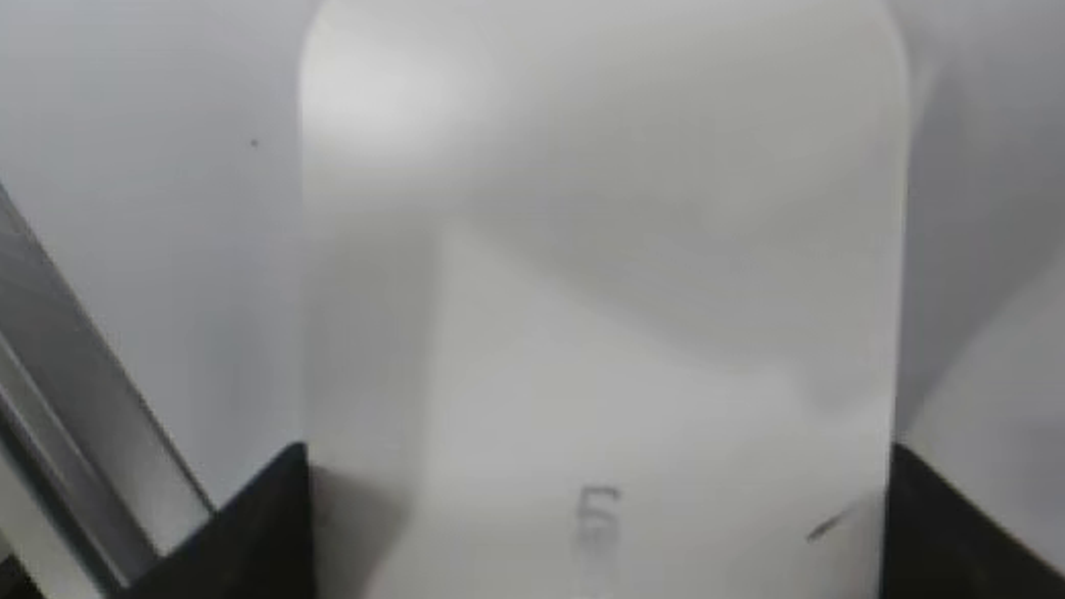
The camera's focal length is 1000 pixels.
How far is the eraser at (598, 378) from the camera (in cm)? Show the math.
Actual size: about 5.9 cm
Endpoints: (311, 378), (892, 378)
Size in pixels = 892 - 311 = 581 px
Distance = focal length * actual size / size in pixels = 1000 * 5.9 / 581 = 10.2 cm
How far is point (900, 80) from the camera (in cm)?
9.3
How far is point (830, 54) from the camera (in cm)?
9.1
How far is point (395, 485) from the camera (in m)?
0.105
